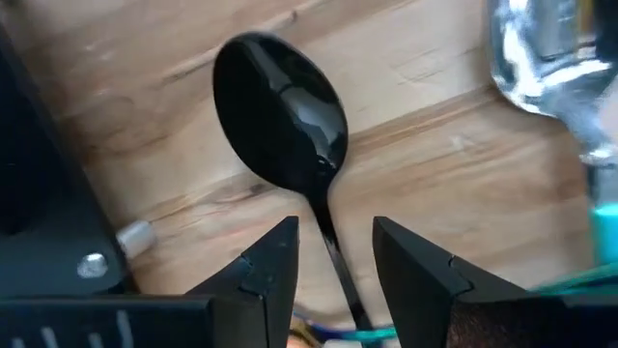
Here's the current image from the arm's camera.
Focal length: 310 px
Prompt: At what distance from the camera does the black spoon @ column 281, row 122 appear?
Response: 10.6cm

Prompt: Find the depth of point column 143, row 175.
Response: 12.4cm

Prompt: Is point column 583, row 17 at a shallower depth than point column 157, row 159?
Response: yes

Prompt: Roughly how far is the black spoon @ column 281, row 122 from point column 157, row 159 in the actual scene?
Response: 5.3cm

